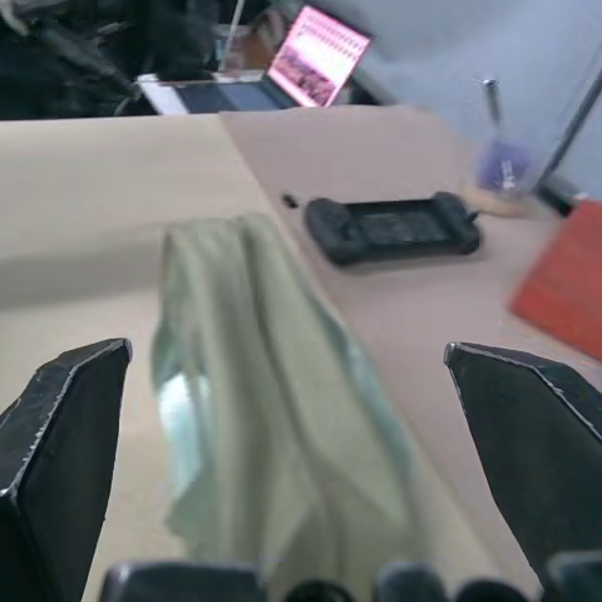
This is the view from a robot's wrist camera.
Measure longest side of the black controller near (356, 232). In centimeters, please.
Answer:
19.6 centimeters.
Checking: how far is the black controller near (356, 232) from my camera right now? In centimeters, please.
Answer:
53.5 centimeters.
